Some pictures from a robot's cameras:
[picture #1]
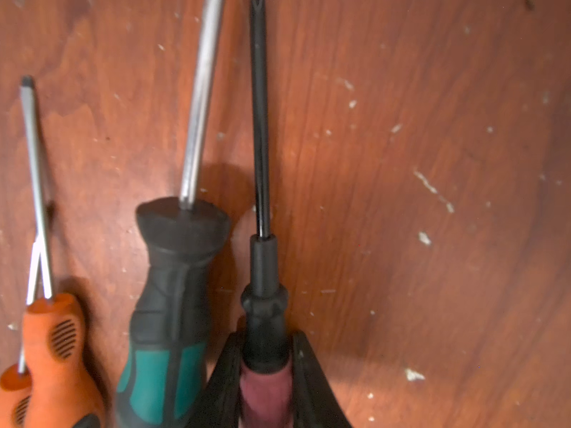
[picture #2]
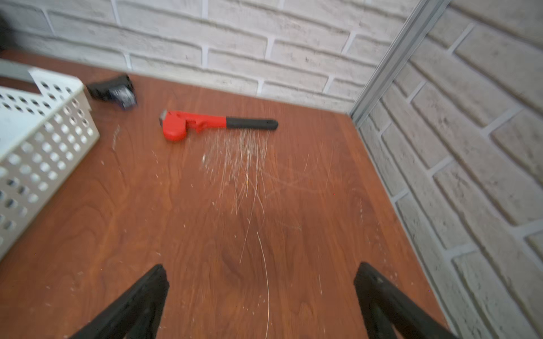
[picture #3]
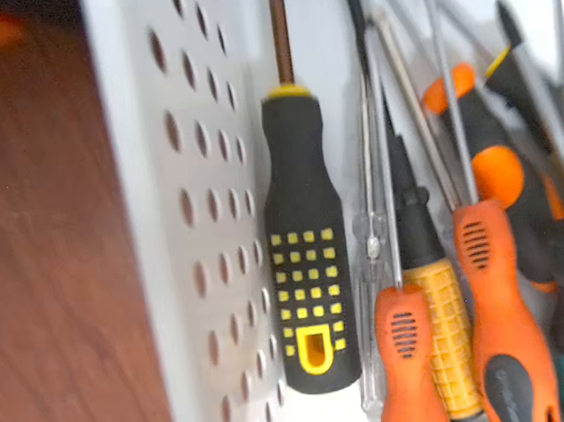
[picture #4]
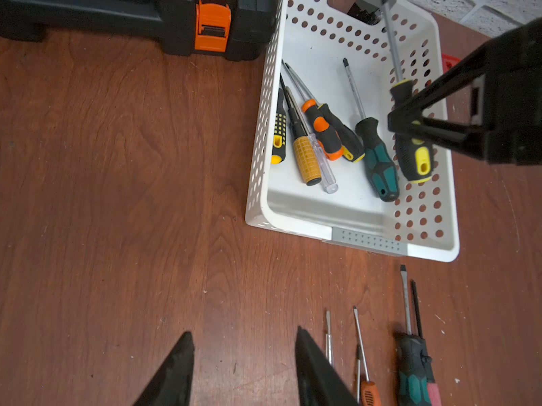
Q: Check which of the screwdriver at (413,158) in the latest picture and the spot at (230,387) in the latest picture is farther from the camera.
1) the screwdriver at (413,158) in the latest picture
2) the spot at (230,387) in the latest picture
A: 1)
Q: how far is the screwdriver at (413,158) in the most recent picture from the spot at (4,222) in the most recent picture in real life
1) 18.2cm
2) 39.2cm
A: 2)
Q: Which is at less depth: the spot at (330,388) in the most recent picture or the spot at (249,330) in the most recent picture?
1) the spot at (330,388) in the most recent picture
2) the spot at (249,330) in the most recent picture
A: 1)
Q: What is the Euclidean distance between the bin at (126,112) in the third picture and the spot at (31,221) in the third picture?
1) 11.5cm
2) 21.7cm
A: 1)
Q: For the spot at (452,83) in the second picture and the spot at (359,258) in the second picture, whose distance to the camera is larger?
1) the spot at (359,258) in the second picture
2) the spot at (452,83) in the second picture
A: 2)
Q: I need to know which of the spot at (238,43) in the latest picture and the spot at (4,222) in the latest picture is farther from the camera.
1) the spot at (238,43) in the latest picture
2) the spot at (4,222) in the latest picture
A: 1)
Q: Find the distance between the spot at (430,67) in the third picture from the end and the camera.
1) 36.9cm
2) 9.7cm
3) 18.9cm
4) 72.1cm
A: 1)
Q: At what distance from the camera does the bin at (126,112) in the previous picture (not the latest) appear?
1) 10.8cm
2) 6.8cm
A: 1)
